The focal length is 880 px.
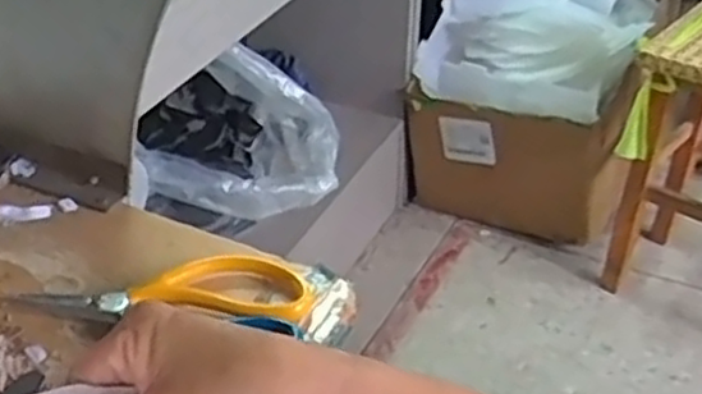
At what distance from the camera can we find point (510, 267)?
182.1cm

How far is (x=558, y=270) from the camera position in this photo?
1.812 metres

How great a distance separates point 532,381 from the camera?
1.575 m

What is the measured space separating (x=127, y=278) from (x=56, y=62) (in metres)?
0.158

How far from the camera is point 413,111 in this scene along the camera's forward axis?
71.66 inches

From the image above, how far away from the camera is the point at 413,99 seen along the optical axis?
1809 mm

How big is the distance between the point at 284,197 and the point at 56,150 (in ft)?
2.171

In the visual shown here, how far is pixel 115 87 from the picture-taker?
561mm

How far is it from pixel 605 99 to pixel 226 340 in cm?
144.3

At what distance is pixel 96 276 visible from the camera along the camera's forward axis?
0.535 meters

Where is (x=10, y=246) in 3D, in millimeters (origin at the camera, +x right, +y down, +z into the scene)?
(-225, 32, 557)

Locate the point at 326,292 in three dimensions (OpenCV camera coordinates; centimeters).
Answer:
(-1.6, 5.7, 52.7)

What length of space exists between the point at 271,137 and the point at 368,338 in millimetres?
454

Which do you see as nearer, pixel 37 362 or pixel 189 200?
pixel 37 362

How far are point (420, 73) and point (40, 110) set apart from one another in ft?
4.060

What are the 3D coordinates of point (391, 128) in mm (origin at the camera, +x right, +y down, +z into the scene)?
(77, -140, 1872)

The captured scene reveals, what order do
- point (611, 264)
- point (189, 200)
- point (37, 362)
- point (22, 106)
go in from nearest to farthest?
point (37, 362) < point (22, 106) < point (189, 200) < point (611, 264)

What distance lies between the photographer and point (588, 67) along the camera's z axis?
1745 millimetres

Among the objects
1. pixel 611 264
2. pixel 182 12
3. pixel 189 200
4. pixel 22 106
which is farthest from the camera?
pixel 611 264

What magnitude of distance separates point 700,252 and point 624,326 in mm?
267

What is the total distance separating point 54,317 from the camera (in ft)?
1.636

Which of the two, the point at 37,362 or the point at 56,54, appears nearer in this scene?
the point at 37,362

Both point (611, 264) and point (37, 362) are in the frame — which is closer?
point (37, 362)
